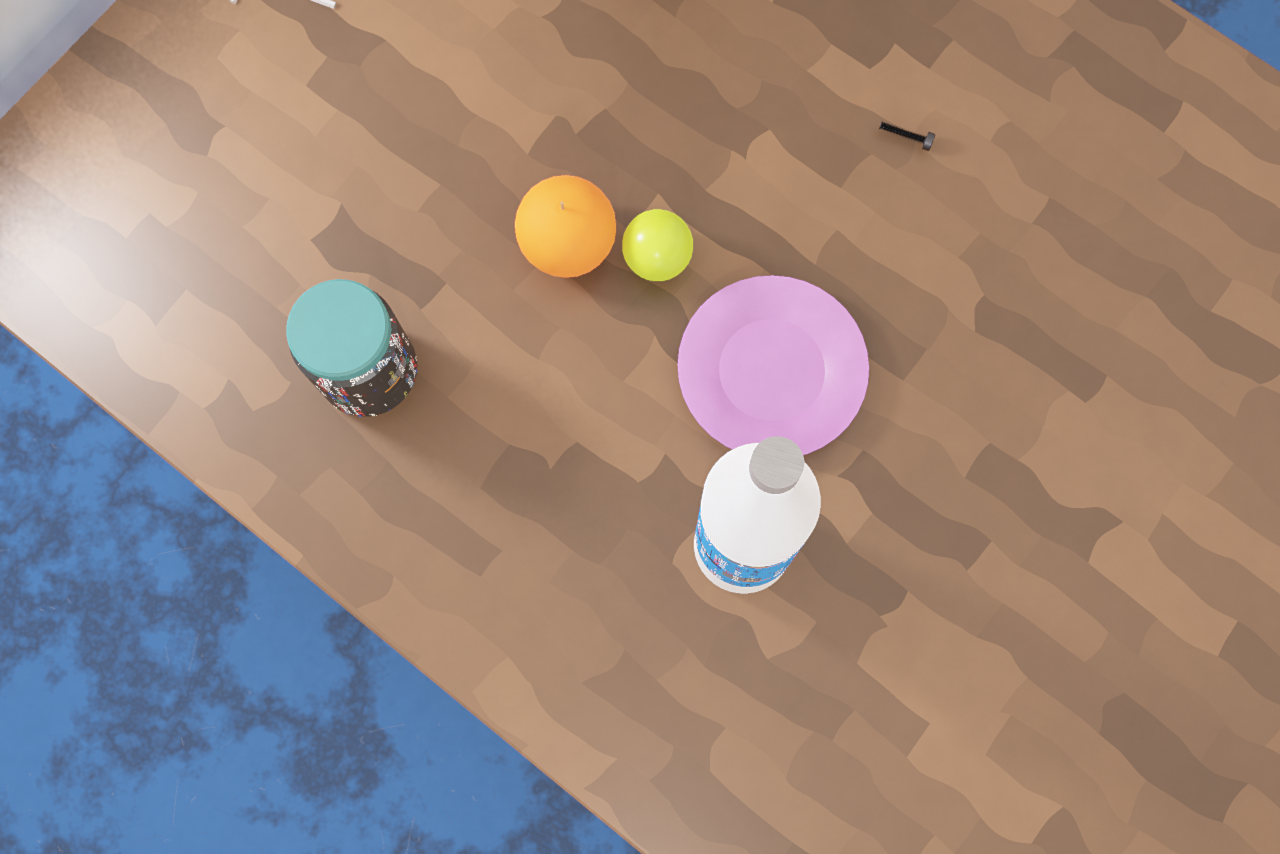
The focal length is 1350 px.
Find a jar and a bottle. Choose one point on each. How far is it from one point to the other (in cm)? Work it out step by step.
Jar: at (351, 347), depth ≈ 97.4 cm
Bottle: at (755, 514), depth ≈ 82.3 cm
Gap in the image plane ≈ 30.0 cm
Depth gap = 97.4 − 82.3 = 15.1 cm
Distance = √(gap in the image plane² + depth gap²) = √(30.0² + 15.1²) = 33.6 cm
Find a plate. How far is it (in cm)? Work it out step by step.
Location: (773, 364)
Edges: (678, 357), (868, 370)
Size in the image = √((868 − 678)² + (370 − 357)²) = 190 px
Real size ≈ 15.1 cm
Distance = focal length × real size ÷ size in the image = 1350 × 15.1 ÷ 190 = 107.3 cm
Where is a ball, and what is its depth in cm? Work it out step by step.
Location: (657, 245)
Edges: (622, 245), (692, 245)
Size in the image = 692 − 622 = 70 px
Real size ≈ 5.5 cm
Distance = focal length × real size ÷ size in the image = 1350 × 5.5 ÷ 70 = 106.1 cm
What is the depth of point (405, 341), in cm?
103.3
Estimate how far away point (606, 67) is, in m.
1.149
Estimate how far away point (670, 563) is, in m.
1.048
